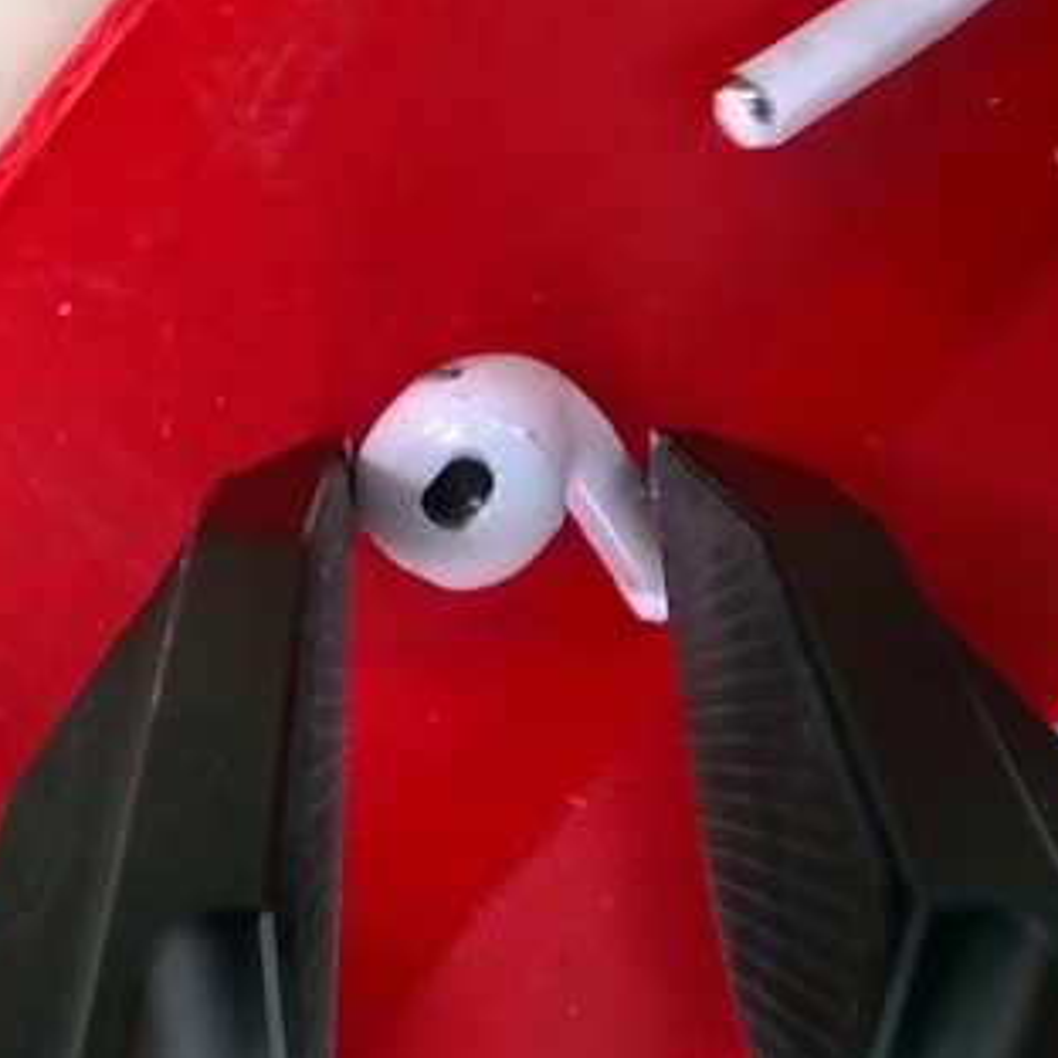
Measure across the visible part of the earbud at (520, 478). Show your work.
True size ~ 1.7 cm
Edges: (505, 576), (539, 362)
Size in the image = sqrt((539 - 505)**2 + (576 - 362)**2) = 217 px
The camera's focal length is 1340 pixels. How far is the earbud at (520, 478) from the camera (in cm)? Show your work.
Distance = focal length * true size / size in the image = 1340 * 1.7 / 217 = 10.5 cm
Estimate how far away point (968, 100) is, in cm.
11.0
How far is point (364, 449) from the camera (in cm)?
10.4
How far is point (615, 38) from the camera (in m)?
0.103
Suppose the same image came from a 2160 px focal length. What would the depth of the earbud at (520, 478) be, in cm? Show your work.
Distance = focal length * true size / size in the image = 2160 * 1.7 / 217 = 16.9 cm
